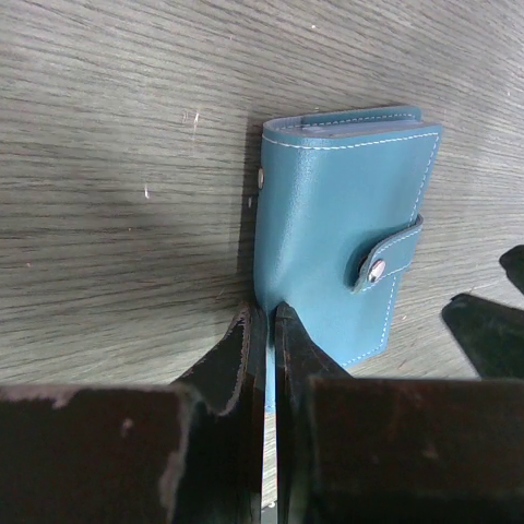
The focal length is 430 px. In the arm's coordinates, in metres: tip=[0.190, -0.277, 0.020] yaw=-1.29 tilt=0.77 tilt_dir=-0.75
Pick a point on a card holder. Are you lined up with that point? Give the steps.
Card holder: pixel (345, 175)
Going straight down, the gripper lands at: (251, 304)
Error right in the image ≈ 0.021 m
Error up in the image ≈ 0.049 m
Image right, in the arm's axes = (cos(yaw), sin(yaw)) = (cos(-1.29), sin(-1.29)) = (0.277, -0.961)
Image up, in the arm's axes = (-sin(yaw), cos(yaw)) = (0.961, 0.277)
Move = error right × image right + error up × image up = 0.021 × (0.277, -0.961) + 0.049 × (0.961, 0.277) = (0.053, -0.007) m
New position = tip + move = (0.190, -0.277) + (0.053, -0.007) = (0.243, -0.284) m
Distance to move = √(0.053² + (-0.007)²) = 0.053 m
Lined up (within 0.02 m)? 0.053 ≥ 0.02, so no
